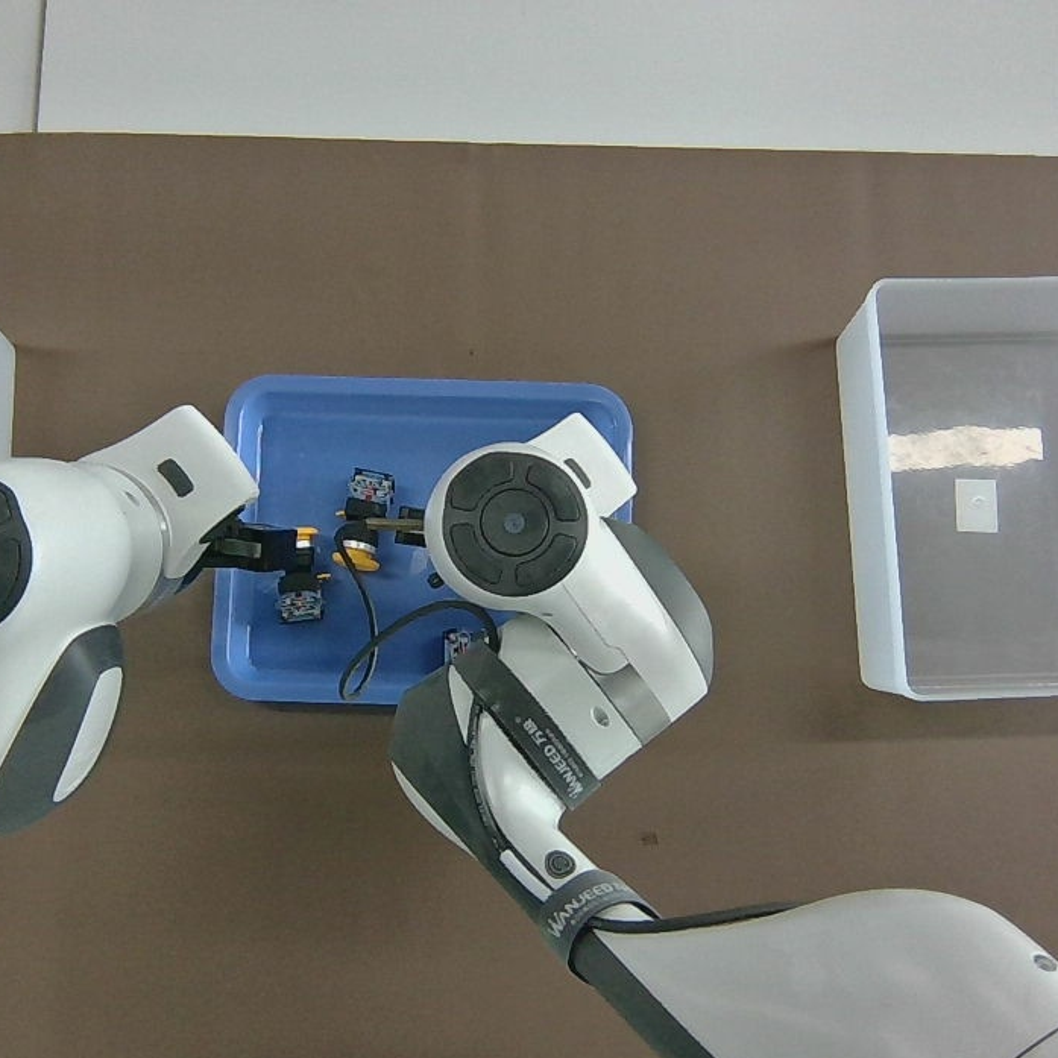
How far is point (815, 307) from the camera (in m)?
0.916
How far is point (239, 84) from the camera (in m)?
0.938
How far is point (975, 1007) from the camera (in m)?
0.366
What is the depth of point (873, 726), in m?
0.861
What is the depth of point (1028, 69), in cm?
95.4
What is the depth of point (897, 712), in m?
0.862
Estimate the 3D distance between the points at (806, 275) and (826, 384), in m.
0.104
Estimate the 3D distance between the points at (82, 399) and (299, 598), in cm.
26.1
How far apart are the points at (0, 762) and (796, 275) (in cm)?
75.7
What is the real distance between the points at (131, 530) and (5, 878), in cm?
45.2
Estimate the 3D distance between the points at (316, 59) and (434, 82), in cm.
10.9
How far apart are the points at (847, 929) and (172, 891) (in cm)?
60.3
